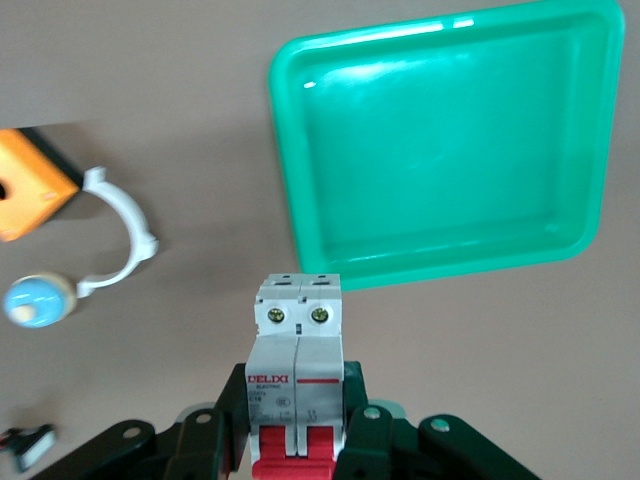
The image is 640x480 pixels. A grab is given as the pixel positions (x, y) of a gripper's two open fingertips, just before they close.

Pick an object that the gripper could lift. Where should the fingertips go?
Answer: [[129, 241], [165, 249]]

